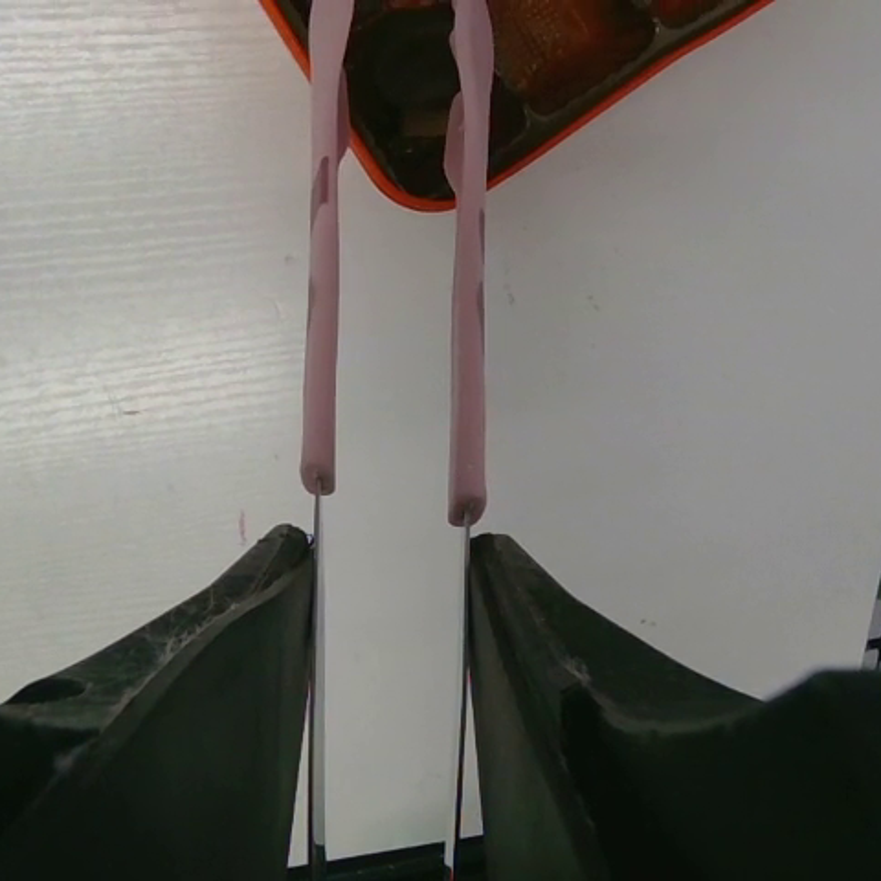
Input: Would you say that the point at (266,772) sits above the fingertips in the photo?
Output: no
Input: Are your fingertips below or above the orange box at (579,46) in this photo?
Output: below
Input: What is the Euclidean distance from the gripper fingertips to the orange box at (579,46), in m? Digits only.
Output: 0.164
